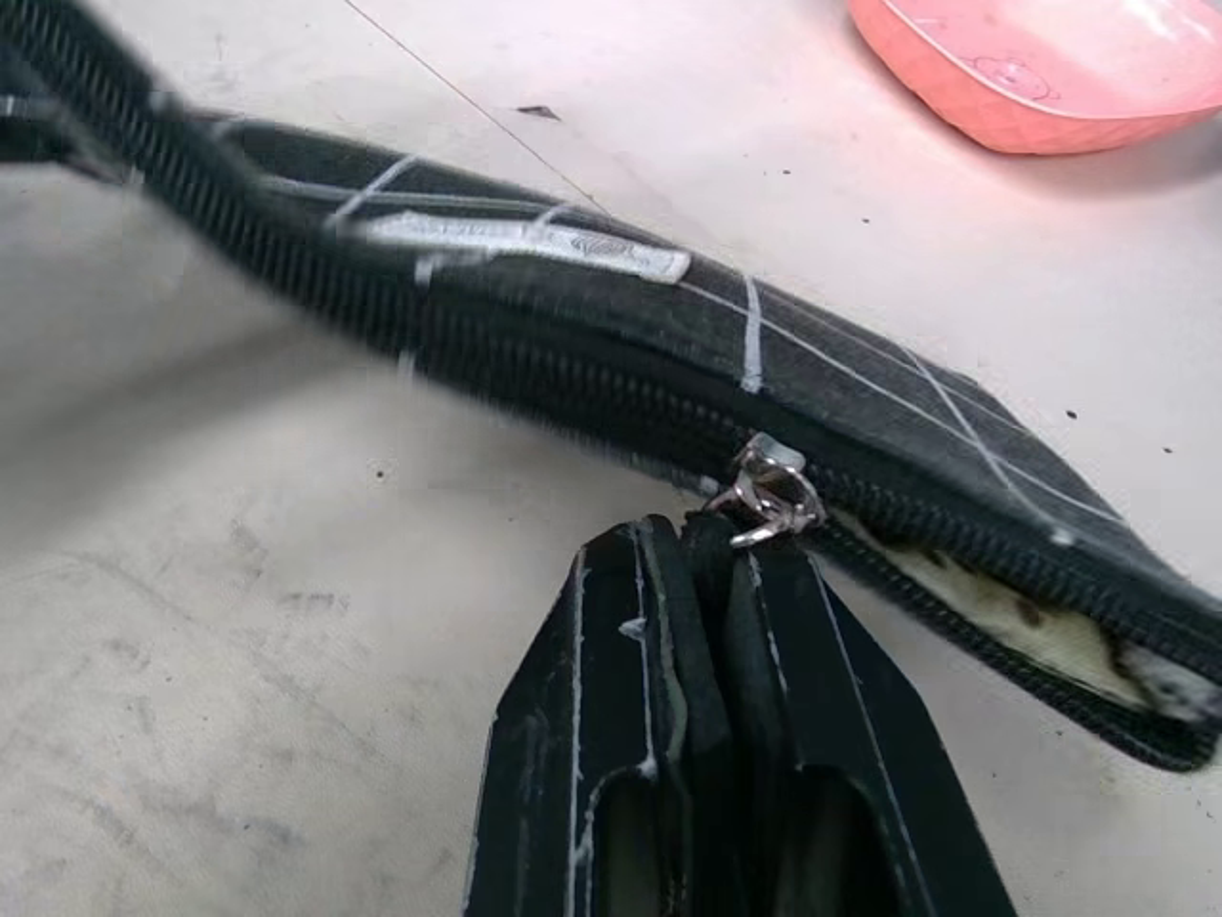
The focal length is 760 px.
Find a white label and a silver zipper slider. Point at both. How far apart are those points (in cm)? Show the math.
White label: pixel (575, 239), depth ≈ 9.8 cm
Silver zipper slider: pixel (774, 488), depth ≈ 8.4 cm
Gap across the image ≈ 3.9 cm
Depth gap = 9.8 − 8.4 = 1.4 cm
Total distance = √(gap across the image² + depth gap²) = √(3.9² + 1.4²) = 4.1 cm
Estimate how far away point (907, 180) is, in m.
0.259
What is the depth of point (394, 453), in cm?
16.8
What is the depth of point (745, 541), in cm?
8.2
